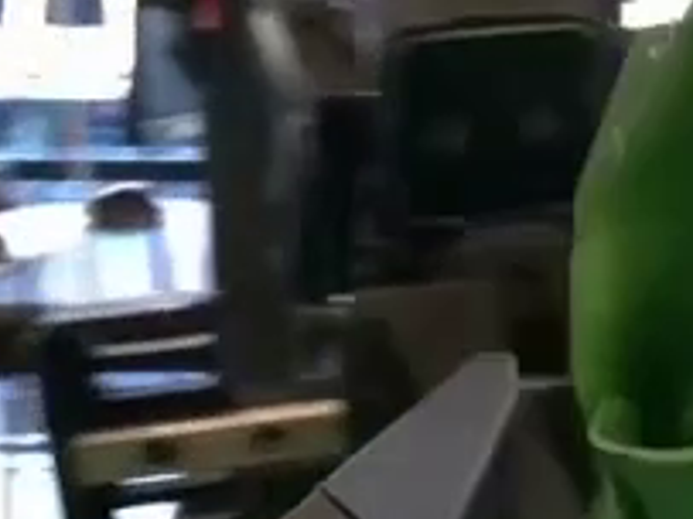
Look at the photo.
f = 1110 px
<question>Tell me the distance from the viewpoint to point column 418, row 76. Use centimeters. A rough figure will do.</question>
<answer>Somewhere near 23 centimeters.</answer>
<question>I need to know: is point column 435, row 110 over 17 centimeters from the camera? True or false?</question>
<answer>true</answer>
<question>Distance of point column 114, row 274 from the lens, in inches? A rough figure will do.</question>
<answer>It's roughly 41 inches from the lens.</answer>
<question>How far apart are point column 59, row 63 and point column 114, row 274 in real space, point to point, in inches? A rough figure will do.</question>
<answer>Roughly 71 inches.</answer>
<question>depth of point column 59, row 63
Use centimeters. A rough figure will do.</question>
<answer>Point column 59, row 63 sits about 272 centimeters away.</answer>
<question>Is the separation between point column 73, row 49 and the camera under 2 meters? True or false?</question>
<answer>false</answer>
